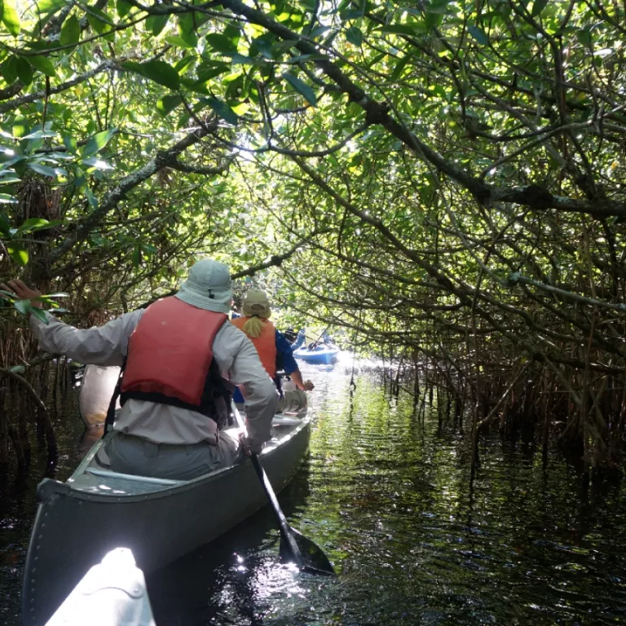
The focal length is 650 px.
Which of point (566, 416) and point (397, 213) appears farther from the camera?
point (566, 416)

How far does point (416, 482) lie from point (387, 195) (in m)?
3.12

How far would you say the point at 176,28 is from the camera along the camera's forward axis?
5.59m

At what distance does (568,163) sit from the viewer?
3.07 m

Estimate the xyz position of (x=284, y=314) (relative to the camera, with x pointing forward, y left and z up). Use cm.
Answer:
(1315, 57, -2)

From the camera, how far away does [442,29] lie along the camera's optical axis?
3.79 m

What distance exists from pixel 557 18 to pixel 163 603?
4408 mm

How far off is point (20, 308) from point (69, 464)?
4.86 m

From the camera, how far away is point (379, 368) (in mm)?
24828

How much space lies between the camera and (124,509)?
339 cm

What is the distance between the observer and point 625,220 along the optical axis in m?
3.06

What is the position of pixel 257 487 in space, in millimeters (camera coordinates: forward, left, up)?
(5148, 446, -1389)

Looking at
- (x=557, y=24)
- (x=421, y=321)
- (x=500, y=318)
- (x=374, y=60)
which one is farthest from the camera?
(x=421, y=321)

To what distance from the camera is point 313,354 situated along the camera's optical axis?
86.6 ft

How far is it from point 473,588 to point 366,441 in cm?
511

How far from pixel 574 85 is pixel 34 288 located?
3.88 m

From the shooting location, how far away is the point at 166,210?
21.8 feet

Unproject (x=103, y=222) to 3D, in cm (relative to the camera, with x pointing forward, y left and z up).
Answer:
(627, 204, 87)

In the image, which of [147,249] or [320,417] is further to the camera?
[320,417]

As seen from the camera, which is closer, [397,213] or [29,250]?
[29,250]

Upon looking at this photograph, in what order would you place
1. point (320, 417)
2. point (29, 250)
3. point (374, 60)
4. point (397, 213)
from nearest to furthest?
point (374, 60) < point (29, 250) < point (397, 213) < point (320, 417)

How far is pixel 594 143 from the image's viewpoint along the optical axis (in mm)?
5180

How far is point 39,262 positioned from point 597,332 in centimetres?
441
